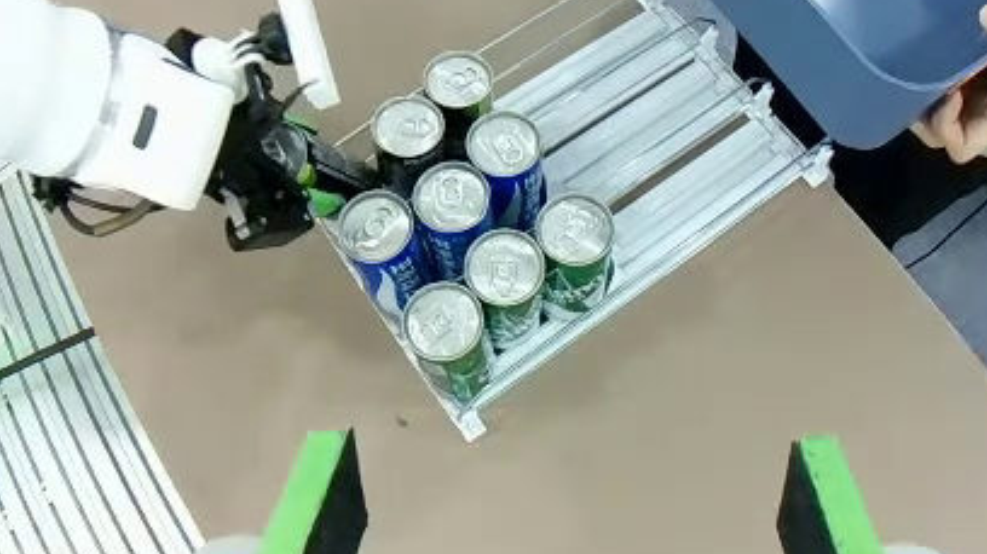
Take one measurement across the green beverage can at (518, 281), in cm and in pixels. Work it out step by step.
True size ≈ 4.3 cm
Edge pixels: (480, 297), (543, 271)
Apparent size = √((543 − 480)² + (297 − 271)²) = 68 px
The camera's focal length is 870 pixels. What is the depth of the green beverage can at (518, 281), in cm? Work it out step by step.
Depth = focal length × true size ÷ apparent size = 870 × 4.3 ÷ 68 = 55.0 cm
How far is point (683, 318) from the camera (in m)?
0.687
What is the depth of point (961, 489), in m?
0.633
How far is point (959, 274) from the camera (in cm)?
165.6
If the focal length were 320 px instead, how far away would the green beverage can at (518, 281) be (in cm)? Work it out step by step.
Depth = focal length × true size ÷ apparent size = 320 × 4.3 ÷ 68 = 20.2 cm
